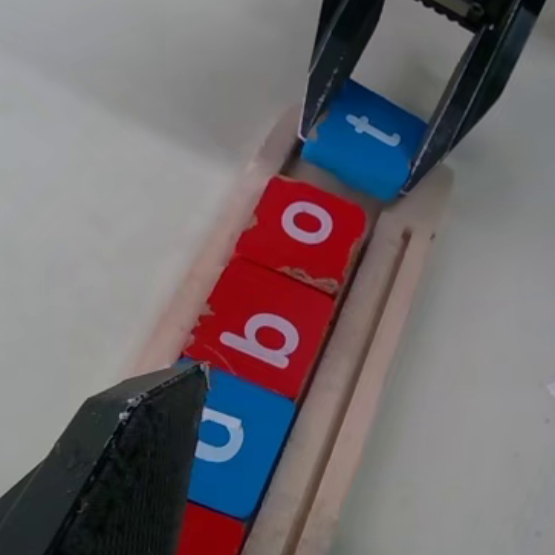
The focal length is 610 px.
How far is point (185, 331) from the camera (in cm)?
15.5
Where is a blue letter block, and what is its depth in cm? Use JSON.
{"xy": [366, 139], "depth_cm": 17.8}
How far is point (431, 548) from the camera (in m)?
0.151
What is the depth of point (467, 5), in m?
0.183
